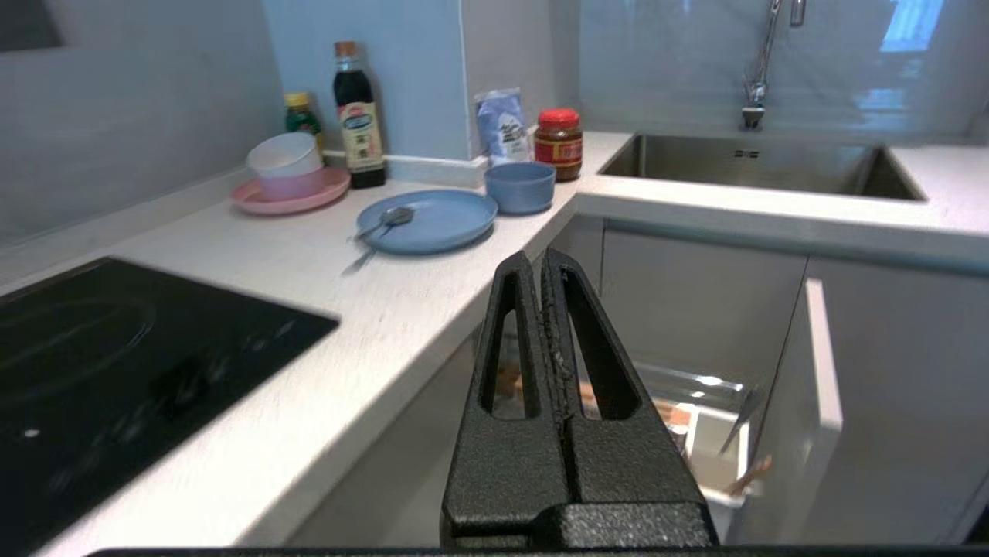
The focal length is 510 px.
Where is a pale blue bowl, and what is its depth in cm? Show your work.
Position in the image: (523, 186)
Opposite edges: (487, 188), (553, 188)
Size in pixels = 553 - 487 = 66 px
Physical size ≈ 10.2 cm
Distance from the camera = focal length * physical size / size in pixels = 510 * 10.2 / 66 = 78.8 cm
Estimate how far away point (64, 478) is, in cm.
35.7
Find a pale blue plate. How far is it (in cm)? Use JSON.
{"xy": [454, 213], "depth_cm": 77.5}
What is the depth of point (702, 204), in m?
0.775
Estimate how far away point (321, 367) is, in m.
0.462
